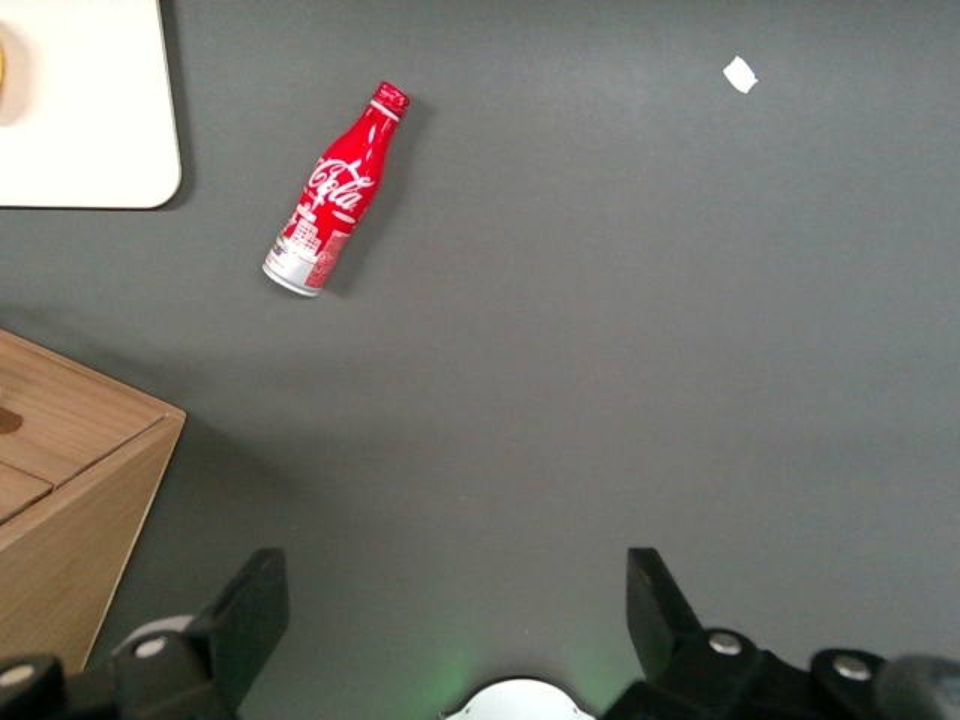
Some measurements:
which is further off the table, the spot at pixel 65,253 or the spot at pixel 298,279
The spot at pixel 298,279.
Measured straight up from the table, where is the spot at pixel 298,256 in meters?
0.050 m.
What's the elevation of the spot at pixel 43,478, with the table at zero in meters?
0.165 m.
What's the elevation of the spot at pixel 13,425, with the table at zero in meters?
0.126 m.
